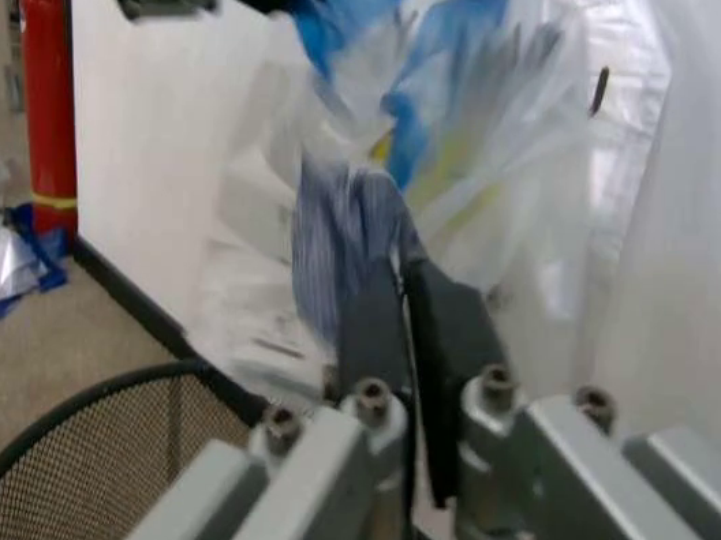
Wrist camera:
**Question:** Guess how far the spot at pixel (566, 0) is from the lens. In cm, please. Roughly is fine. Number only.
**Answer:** 35

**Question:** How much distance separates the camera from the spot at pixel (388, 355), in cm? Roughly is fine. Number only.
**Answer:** 10

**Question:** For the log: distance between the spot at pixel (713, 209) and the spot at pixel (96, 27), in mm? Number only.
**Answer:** 924

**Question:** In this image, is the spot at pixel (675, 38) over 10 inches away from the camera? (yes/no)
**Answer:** Yes

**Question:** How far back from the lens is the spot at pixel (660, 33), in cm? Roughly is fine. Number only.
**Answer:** 32

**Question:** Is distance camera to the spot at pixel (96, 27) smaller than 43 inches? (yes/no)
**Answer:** Yes

